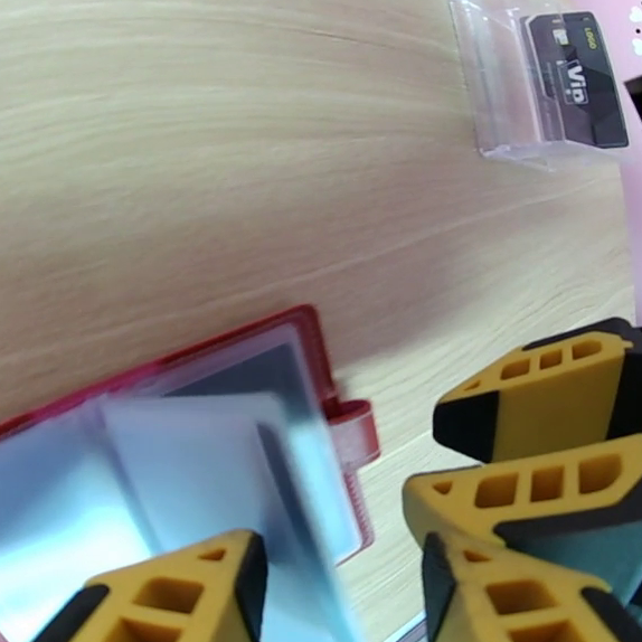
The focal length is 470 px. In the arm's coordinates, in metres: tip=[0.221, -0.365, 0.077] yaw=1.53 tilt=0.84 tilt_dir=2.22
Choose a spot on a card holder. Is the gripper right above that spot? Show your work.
Card holder: at (66, 454)
Spot straight below the gripper: (328, 541)
Gap right in the picture ≈ -0.045 m
Gap up in the picture ≈ 0.011 m
Picture right, in the arm's axes = (cos(yaw), sin(yaw)) = (cos(1.53), sin(1.53)) = (0.041, 0.999)
Picture up, in the arm's axes = (-sin(yaw), cos(yaw)) = (-0.999, 0.041)
Move = gap right × picture right + gap up × picture up = -0.045 × (0.041, 0.999) + 0.011 × (-0.999, 0.041) = (-0.013, -0.045) m
Goal = tip + move = (0.221, -0.365) + (-0.013, -0.045) = (0.208, -0.410) m
Length of the move = √((-0.013)² + (-0.045)²) = 0.047 m
Lined up (within 0.02 m)? 0.047 ≥ 0.02, so no
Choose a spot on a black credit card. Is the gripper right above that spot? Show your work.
Black credit card: at (576, 77)
Spot straight below the gripper: (328, 541)
Gap right in the picture ≈ 0.198 m
Gap up in the picture ≈ 0.197 m
Picture right, in the arm's axes = (cos(yaw), sin(yaw)) = (cos(1.53), sin(1.53)) = (0.041, 0.999)
Picture up, in the arm's axes = (-sin(yaw), cos(yaw)) = (-0.999, 0.041)
Move = gap right × picture right + gap up × picture up = 0.198 × (0.041, 0.999) + 0.197 × (-0.999, 0.041) = (-0.189, 0.206) m
Goal = tip + move = (0.221, -0.365) + (-0.189, 0.206) = (0.032, -0.159) m
Length of the move = √((-0.189)² + 0.206²) = 0.280 m
Lined up (within 0.02 m)? 0.280 ≥ 0.02, so no
